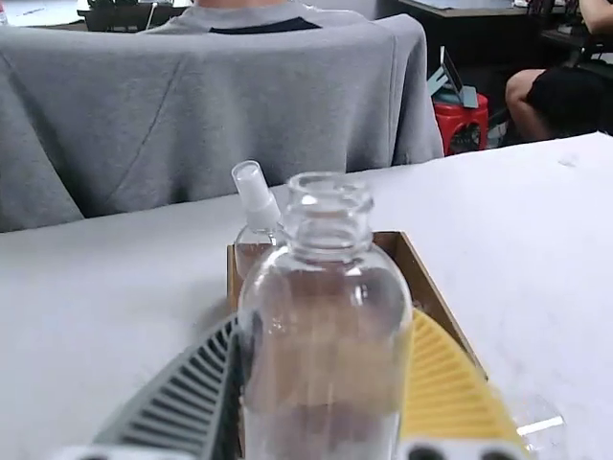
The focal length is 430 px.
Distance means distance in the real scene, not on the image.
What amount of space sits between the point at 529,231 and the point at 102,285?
44.0 centimetres

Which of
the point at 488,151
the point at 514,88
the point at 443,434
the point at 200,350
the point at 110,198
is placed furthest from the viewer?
the point at 514,88

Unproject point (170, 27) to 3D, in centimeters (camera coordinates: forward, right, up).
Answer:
(49.9, -15.8, 23.4)

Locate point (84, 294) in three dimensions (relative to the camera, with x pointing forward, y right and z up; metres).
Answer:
(0.394, -0.202, -0.057)

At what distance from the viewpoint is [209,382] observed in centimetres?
9.2

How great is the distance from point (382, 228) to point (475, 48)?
1679 mm

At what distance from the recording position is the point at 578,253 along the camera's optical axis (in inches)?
17.35

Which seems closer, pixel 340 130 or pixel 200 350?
pixel 200 350

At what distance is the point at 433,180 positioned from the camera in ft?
1.830

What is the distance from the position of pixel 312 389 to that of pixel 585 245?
17.83 inches

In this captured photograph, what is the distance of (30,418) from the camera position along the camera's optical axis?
0.979 ft

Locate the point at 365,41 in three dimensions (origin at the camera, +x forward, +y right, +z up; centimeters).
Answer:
(44.9, 6.0, 19.6)

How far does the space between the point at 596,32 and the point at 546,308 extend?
1.734 meters

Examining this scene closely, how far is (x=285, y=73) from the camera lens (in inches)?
17.14

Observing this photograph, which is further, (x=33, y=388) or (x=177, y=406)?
(x=33, y=388)

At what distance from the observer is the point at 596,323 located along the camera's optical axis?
36.6 cm

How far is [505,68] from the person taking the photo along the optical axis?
1914 millimetres

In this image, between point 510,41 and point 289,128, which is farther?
point 510,41

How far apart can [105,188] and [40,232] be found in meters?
0.083

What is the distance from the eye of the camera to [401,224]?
1.583 ft

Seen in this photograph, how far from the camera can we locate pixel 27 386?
31.8 cm

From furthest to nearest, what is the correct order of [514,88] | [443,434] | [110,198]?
1. [514,88]
2. [110,198]
3. [443,434]

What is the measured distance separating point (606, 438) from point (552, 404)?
0.037 metres
